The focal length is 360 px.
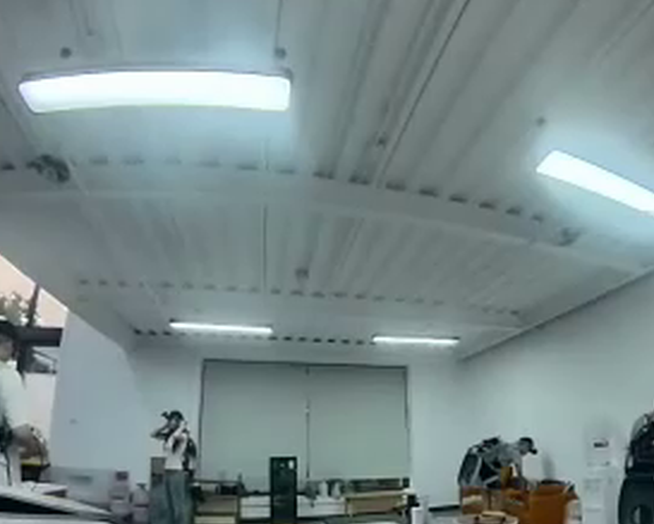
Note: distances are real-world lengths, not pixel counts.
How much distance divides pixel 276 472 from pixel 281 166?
4.042m

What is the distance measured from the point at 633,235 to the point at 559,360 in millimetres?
1877

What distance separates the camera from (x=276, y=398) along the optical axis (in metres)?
5.522

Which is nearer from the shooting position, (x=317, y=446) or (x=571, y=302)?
(x=571, y=302)

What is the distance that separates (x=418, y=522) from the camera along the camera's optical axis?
1.520 m

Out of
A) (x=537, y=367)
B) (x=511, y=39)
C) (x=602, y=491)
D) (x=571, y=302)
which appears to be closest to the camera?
(x=511, y=39)

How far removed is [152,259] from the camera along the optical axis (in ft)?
11.352

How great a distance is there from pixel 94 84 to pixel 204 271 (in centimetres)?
247.8

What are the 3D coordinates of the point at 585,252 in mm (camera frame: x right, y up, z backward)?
(2136, 186, -2637)

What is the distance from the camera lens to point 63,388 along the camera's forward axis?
4.932 metres

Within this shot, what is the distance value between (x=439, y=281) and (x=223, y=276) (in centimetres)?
231.0

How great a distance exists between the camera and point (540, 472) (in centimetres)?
359.6

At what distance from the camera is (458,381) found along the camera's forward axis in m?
5.811

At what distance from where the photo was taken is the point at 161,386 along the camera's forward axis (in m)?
5.236

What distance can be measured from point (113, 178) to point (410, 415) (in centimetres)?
522.7

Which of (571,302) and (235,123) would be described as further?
(571,302)

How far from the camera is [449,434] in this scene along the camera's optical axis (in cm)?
533.7

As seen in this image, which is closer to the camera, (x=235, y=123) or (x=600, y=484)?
(x=235, y=123)

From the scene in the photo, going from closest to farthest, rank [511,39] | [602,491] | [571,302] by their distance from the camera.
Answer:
[511,39] < [602,491] < [571,302]

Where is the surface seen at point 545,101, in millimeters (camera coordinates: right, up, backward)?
(1143, 939, -1789)

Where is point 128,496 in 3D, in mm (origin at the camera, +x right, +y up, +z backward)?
(-2957, -3122, -4115)

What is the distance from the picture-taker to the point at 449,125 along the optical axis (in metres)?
2.038

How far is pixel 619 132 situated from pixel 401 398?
16.595 ft
